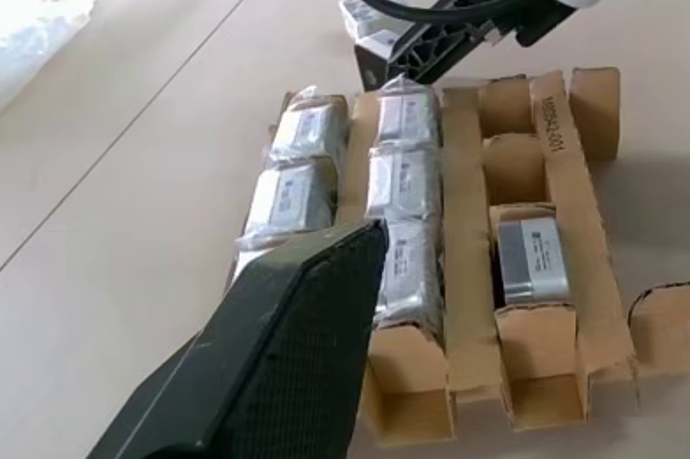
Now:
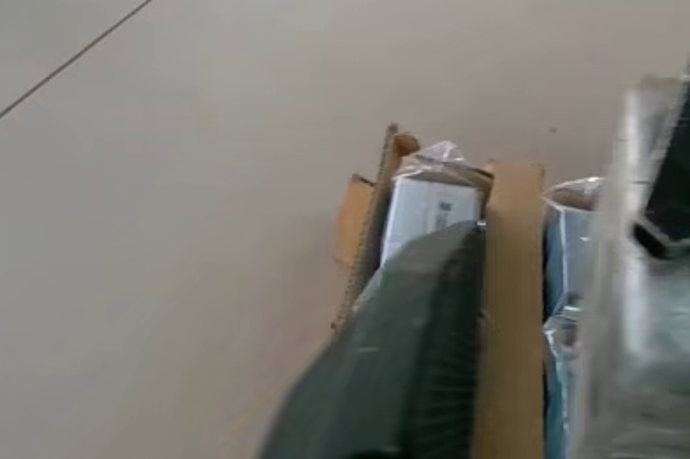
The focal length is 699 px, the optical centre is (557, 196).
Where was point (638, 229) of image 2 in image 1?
moved
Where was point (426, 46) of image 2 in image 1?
[343, 57]
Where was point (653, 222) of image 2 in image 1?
moved
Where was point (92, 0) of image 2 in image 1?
[125, 103]
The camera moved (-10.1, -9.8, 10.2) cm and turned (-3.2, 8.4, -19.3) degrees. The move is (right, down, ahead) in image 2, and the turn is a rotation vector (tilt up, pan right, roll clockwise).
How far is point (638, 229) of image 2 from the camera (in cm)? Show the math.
Same point in image 1: it moved, so can't triangulate
Depth by eye ≈ 7.1 cm
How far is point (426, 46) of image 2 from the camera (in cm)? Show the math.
Same point in image 1: (343, 57)
Lens distortion: small
With the camera's turn undone = (343, 57) rotated by (3.2, -8.4, 19.3) degrees = (293, -78)
Disparity in x = 293 − 426 = -133 px
Pixels from centre = 293 − 557 = -264 px
Depth = (focal length × move right − pixels from centre × move ahead) / disparity = (699 × (-10.1) − (-264) × 10.2) / (-133) = (-7059.9 − (-2692.8)) / (-133) = -4367.1 / (-133) = 32.8 cm
